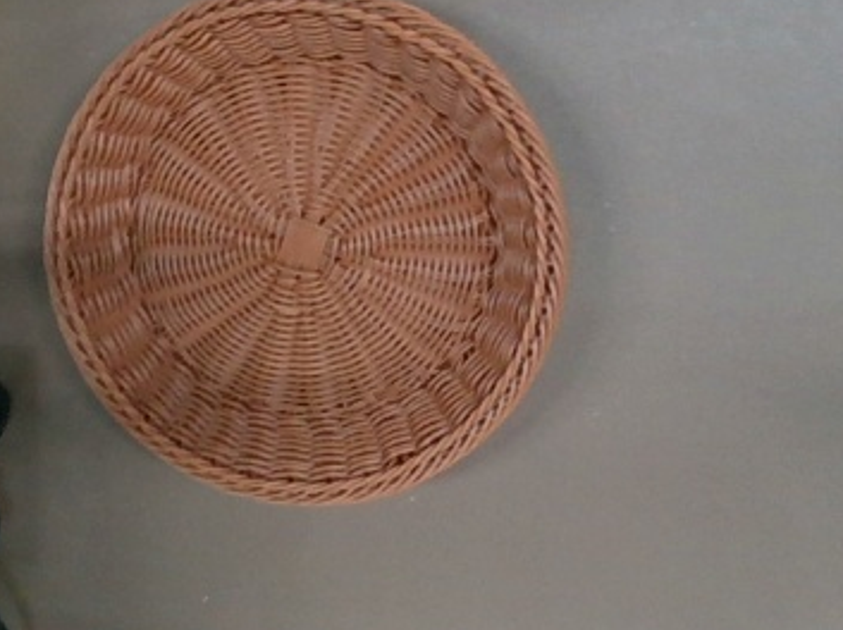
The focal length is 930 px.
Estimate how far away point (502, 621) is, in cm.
59.8
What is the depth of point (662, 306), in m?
0.546
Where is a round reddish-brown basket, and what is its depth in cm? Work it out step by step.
Location: (306, 249)
Opposite edges: (46, 242), (567, 242)
Size in the image = 567 - 46 = 521 px
True size: about 29.0 cm
Distance from the camera = focal length * true size / size in the image = 930 * 29.0 / 521 = 51.8 cm
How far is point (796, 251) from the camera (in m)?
0.530
